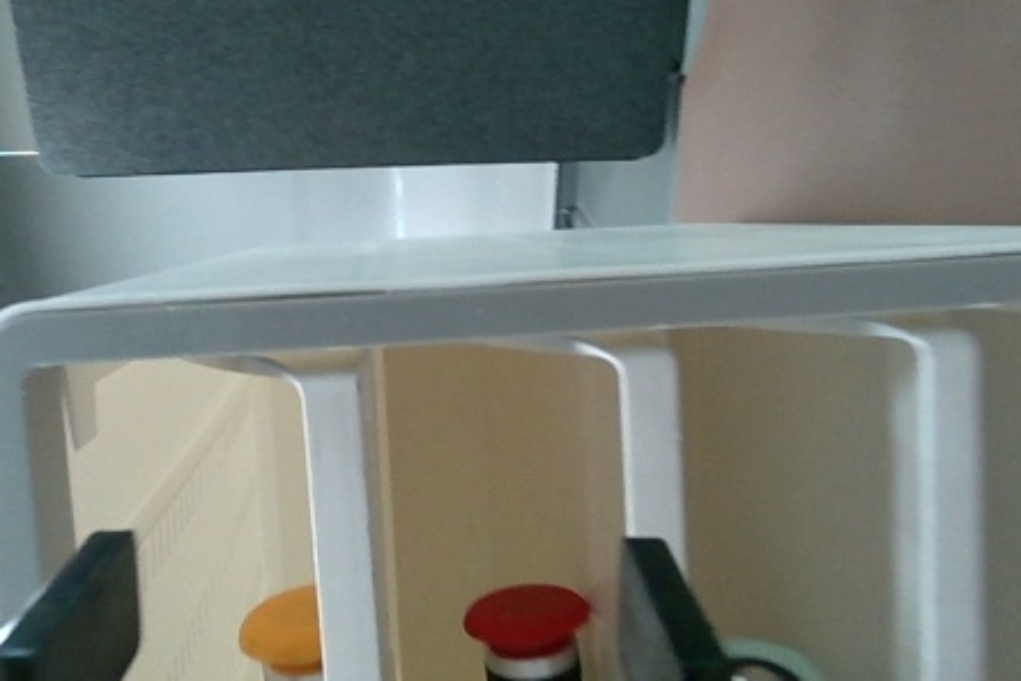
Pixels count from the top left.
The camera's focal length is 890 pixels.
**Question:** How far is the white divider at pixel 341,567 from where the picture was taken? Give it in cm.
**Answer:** 18.4 cm

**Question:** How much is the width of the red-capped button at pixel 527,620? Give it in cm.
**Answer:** 2.3 cm

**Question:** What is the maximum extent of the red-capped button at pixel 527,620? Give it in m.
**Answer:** 0.037 m

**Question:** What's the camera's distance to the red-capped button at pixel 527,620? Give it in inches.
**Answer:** 10.5 in

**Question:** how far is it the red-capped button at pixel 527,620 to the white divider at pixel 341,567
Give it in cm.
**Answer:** 10.7 cm

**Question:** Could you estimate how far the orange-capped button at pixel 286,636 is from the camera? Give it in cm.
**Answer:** 24.8 cm

